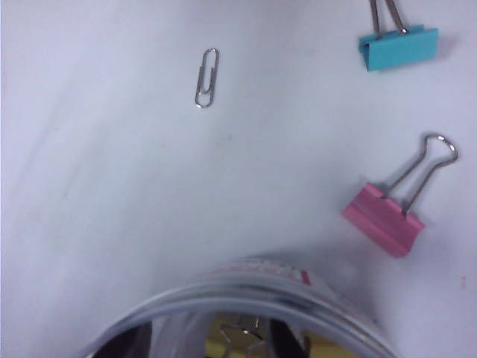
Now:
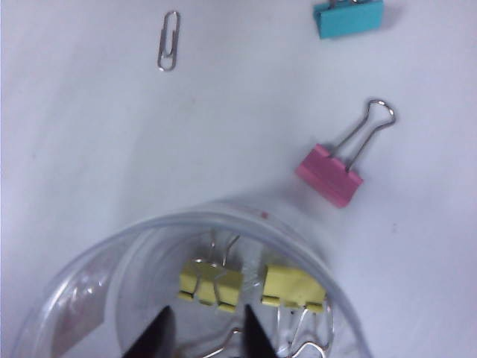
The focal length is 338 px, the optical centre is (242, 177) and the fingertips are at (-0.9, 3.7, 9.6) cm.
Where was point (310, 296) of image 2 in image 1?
out of view
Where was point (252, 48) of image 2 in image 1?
[293, 84]
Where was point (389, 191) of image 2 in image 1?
[456, 238]
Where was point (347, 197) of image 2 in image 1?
[406, 245]
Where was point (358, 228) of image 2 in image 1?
[420, 282]
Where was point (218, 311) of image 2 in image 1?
out of view
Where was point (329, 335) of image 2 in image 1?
out of view
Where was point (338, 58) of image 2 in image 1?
[389, 91]
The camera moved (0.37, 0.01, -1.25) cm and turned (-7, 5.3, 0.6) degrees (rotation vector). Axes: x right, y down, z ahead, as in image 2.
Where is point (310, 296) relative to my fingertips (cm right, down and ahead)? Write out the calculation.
Match in image 1: out of view, so can't triangulate
Depth by eye ≈ 14.3 cm
Right of the camera = (x − centre x) × depth / focal length = (310 − 242) × 14.3 / 338 = 2.9 cm
Down from the camera = (y − centre y) × depth / focal length = (296 − 177) × 14.3 / 338 = 5.0 cm
Offset = (right, down, depth) − fingertips = (2.9, 5.0, 14.3) − (-0.9, 3.7, 9.6) = (3.8, 1.3, 4.7) cm
Between the fingers? no
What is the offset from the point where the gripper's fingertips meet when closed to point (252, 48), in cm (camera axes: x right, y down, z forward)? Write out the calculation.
Match in image 1: (293, 84)
Lens distortion: small
Without the rotation = (293, 84) rotated by (7, -5.3, -0.6) degrees = (262, 39)
Shift in x = 262 − 252 = 10 px
Pixels from centre = 262 − 242 = 20 px
Depth = (focal length × move right − pixels from centre × move ahead) / shift = (338 × 0.37 − 20 × (-1.25)) / 10 = (125.06 − (-25)) / 10 = 150.06 / 10 = 15.0 cm
Right of the camera = (x − centre x) × depth / focal length = (252 − 242) × 15.0 / 338 = 0.4 cm
Down from the camera = (y − centre y) × depth / focal length = (48 − 177) × 15.0 / 338 = -5.7 cm
Offset = (right, down, depth) − fingertips = (0.4, -5.7, 15.0) − (-0.9, 3.7, 9.6) = (1.3, -9.4, 5.4) cm
Between the fingers? no
